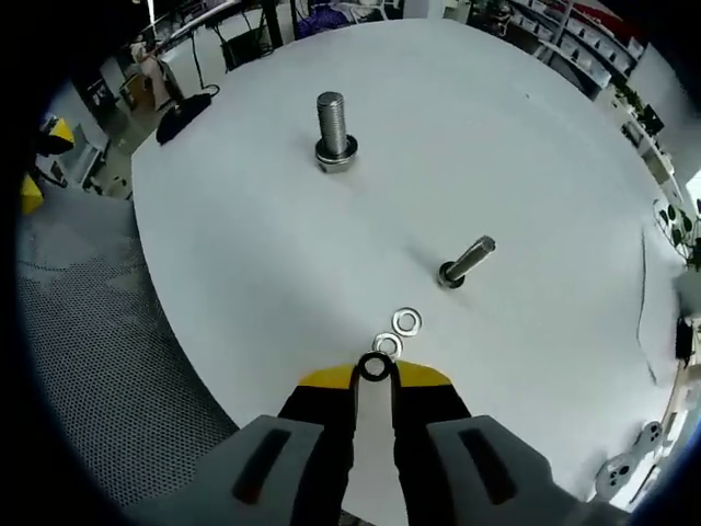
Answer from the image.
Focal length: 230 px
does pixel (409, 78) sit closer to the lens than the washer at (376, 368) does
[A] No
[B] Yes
A
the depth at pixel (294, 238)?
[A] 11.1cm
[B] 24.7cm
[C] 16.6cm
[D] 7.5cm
C
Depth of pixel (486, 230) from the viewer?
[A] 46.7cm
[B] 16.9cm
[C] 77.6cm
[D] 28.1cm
B
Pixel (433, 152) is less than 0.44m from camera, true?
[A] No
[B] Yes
B
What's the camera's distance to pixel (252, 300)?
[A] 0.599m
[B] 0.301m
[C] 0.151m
C
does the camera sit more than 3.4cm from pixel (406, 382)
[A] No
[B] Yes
B
